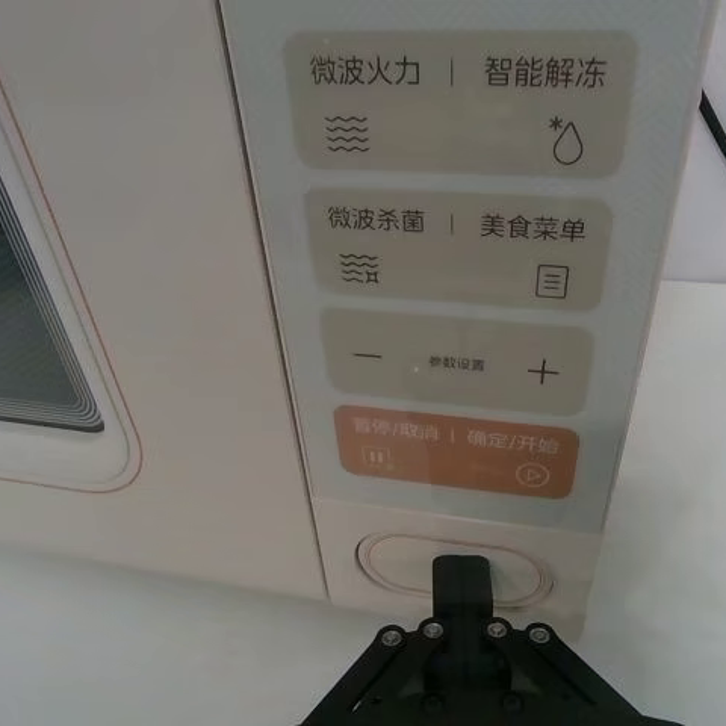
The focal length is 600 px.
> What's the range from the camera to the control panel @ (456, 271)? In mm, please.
I'd estimate 119 millimeters.
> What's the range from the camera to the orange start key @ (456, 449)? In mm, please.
I'd estimate 145 millimeters.
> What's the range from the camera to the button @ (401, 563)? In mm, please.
I'd estimate 174 millimeters.
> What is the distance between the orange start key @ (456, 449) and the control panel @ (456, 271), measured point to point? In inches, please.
It's about 1.8 inches.
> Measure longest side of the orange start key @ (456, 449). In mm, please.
Around 59 millimeters, longest side.
